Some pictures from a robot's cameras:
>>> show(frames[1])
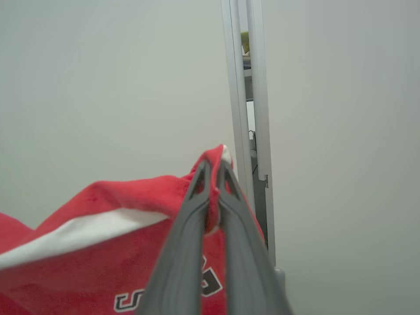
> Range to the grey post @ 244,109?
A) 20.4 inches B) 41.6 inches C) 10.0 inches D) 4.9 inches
A
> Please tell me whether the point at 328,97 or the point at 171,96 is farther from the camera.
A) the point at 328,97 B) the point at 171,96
B
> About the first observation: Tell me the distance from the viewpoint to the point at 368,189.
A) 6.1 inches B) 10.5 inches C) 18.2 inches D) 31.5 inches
C
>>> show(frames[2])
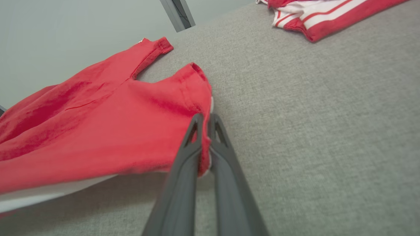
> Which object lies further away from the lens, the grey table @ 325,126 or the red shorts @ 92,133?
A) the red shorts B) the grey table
A
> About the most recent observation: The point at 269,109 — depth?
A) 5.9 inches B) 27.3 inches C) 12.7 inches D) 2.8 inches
A
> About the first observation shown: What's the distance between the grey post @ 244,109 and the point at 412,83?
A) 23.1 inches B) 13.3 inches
B
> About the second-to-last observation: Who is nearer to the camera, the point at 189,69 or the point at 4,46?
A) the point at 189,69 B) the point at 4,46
A
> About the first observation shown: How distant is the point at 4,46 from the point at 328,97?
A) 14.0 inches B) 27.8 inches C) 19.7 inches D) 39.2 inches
D
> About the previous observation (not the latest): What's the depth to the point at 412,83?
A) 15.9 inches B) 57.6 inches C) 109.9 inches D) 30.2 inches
A
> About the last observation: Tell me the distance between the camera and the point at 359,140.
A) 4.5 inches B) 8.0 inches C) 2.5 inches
A
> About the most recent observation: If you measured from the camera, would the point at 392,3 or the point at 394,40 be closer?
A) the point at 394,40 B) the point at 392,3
A
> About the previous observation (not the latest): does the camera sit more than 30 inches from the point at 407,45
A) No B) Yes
A
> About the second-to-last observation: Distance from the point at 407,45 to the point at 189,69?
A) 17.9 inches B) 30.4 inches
A
